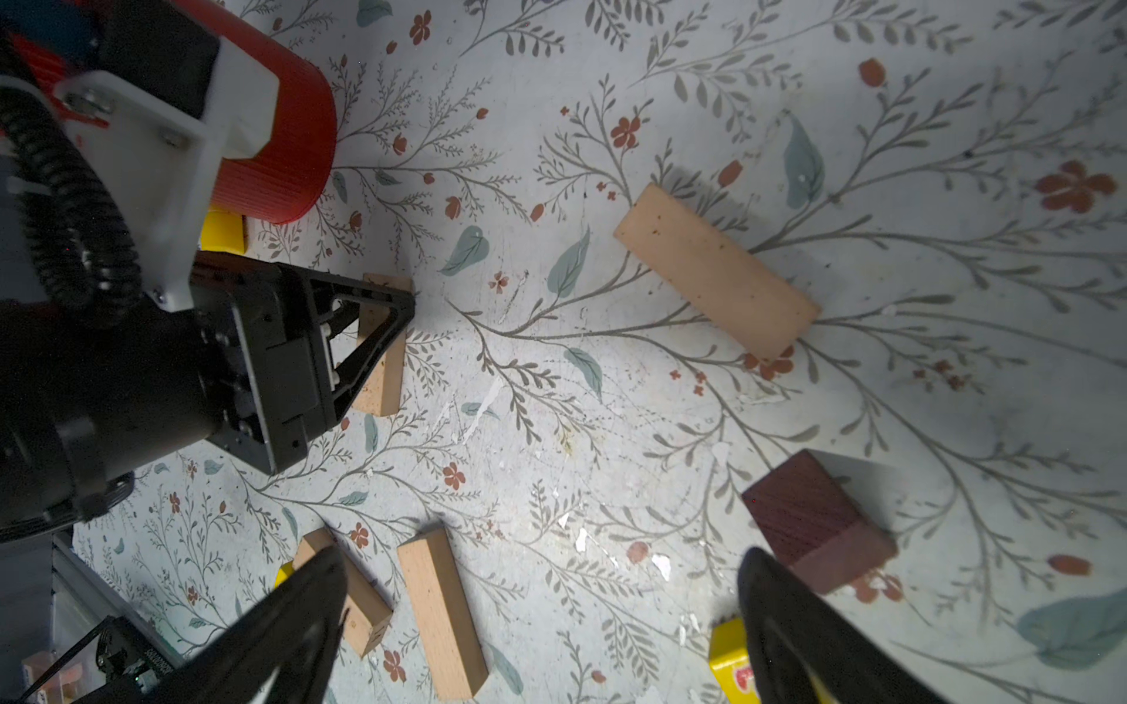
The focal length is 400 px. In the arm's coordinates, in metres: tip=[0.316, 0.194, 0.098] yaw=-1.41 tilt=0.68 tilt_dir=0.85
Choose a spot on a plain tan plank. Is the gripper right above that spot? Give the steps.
Plain tan plank: pixel (725, 282)
Where the gripper would land: (631, 472)
Offset right in the image: about 0.040 m
Offset up in the image: about 0.073 m
Image right, in the arm's axes = (cos(yaw), sin(yaw)) = (cos(-1.41), sin(-1.41)) = (0.160, -0.987)
Image up, in the arm's axes = (-sin(yaw), cos(yaw)) = (0.987, 0.160)
Move = offset right * image right + offset up * image up = 0.040 * (0.160, -0.987) + 0.073 * (0.987, 0.160) = (0.078, -0.028) m
Goal = tip + move = (0.316, 0.194) + (0.078, -0.028) = (0.394, 0.166) m
Distance to move = sqrt(0.078^2 + (-0.028)^2) = 0.083 m
Lined up (within 0.02 m)? 0.083 >= 0.02, so no
